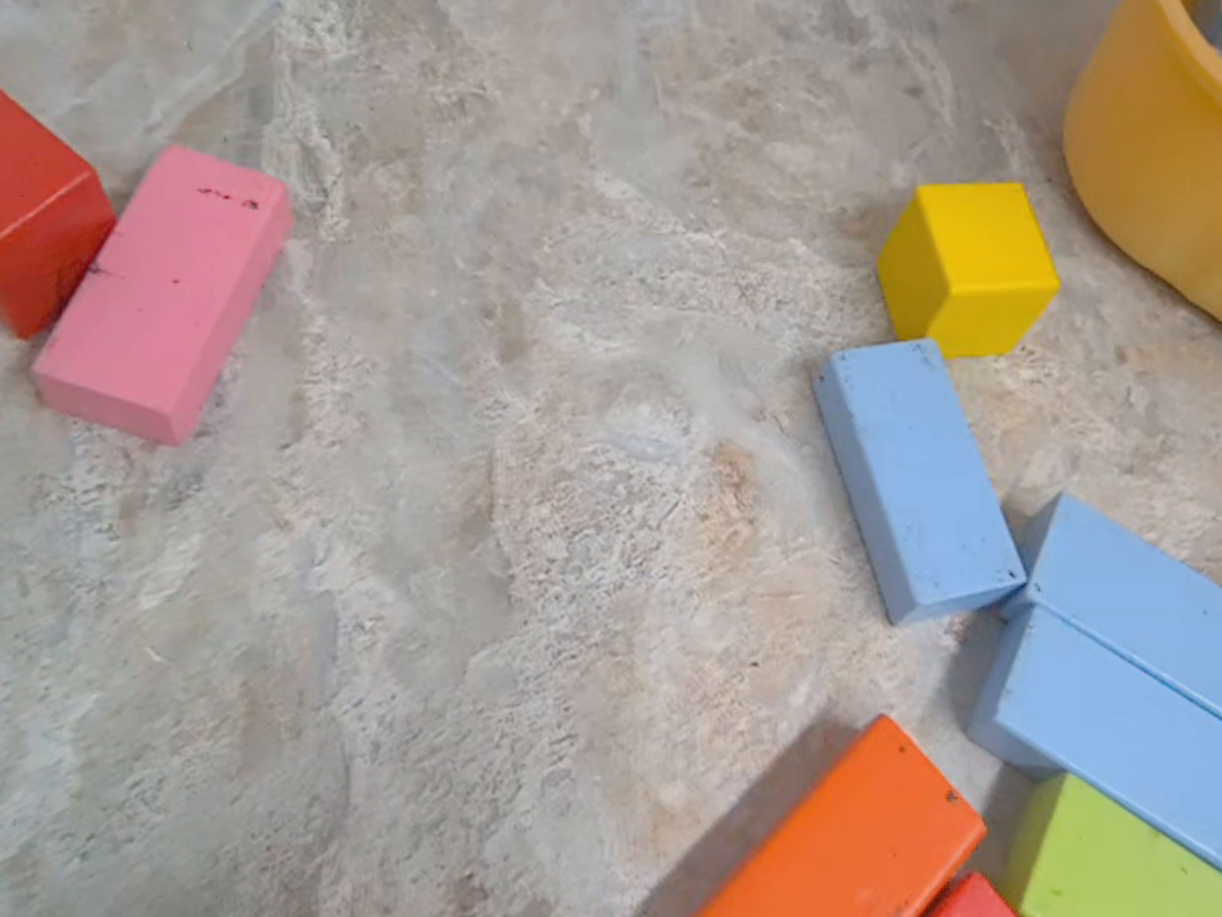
<question>As seen in the photo, which lies farther from the camera: the yellow cube near (967, 267) or the orange brick near (817, 906)?</question>
<answer>the yellow cube</answer>
<question>Is the yellow cube near (967, 267) more than 0.95 in in width?</question>
<answer>yes</answer>
<question>Test: the blue brick near (935, 527) width greater than 2.4 in?</question>
<answer>no</answer>
